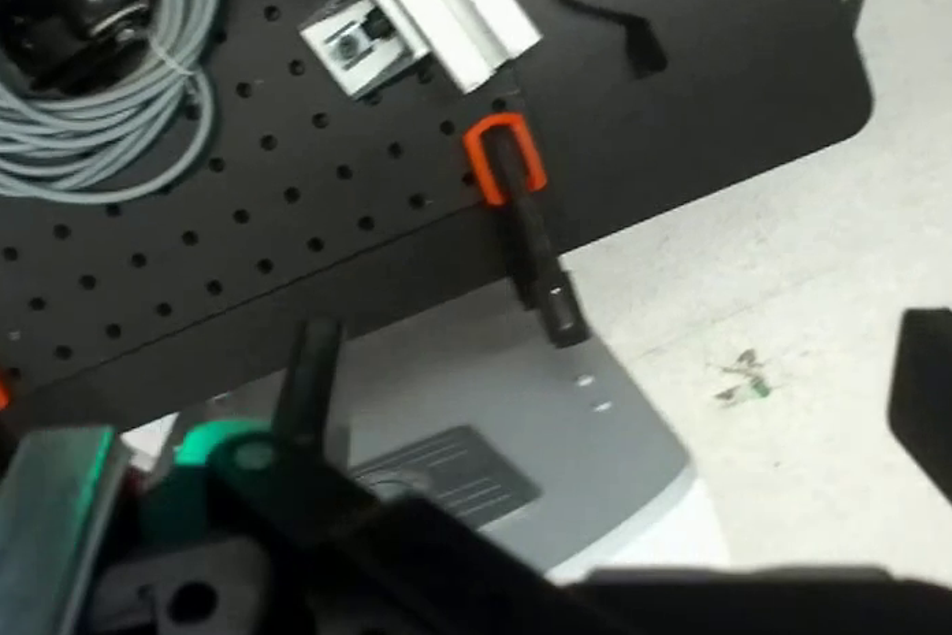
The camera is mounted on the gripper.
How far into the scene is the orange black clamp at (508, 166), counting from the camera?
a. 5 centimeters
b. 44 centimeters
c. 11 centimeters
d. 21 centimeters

b.

